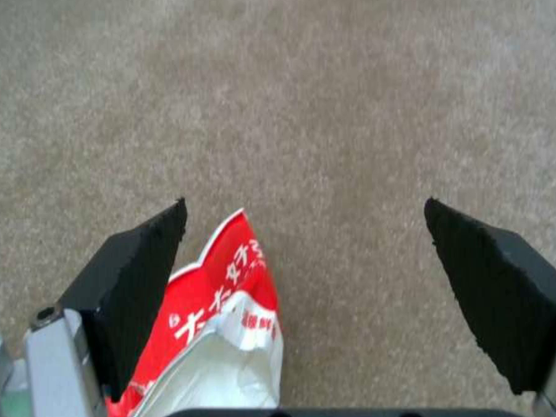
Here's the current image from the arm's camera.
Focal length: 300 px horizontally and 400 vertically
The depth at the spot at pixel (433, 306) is 9 in.
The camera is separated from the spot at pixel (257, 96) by 15 in.
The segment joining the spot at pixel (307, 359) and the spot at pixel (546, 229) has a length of 9 in.
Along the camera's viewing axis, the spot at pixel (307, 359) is 9 in out.
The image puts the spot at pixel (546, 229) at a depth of 10 in.
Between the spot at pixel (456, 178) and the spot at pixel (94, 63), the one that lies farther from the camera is the spot at pixel (94, 63).
